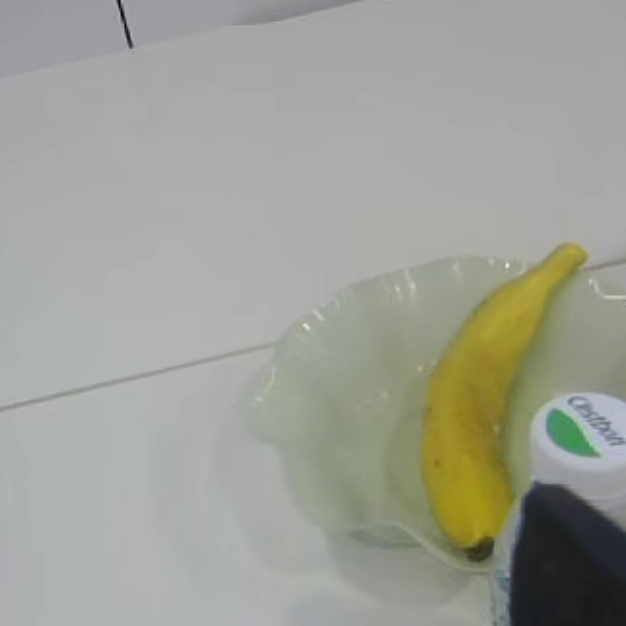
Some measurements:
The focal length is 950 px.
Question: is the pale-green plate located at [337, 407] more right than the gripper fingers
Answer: Yes

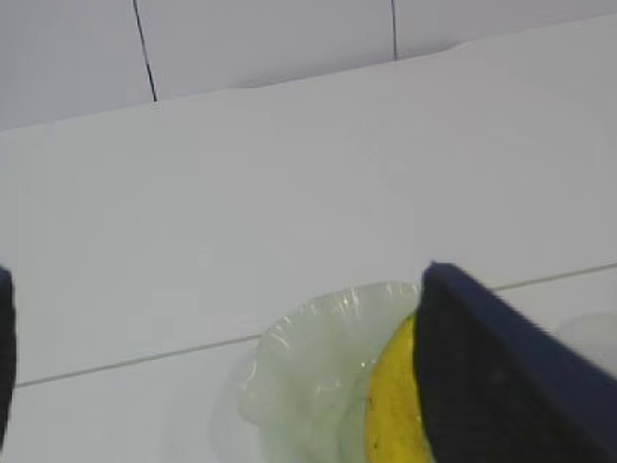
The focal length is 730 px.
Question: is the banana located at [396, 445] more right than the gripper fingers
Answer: Yes

